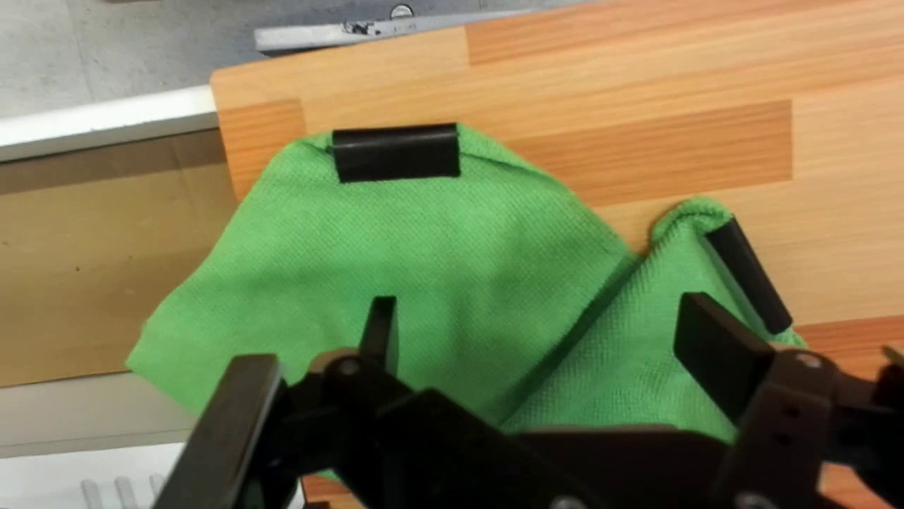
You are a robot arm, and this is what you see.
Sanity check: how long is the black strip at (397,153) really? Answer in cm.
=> about 5.1 centimetres
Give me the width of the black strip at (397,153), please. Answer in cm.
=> about 2.0 centimetres
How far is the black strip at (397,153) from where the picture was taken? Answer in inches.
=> about 8.3 inches
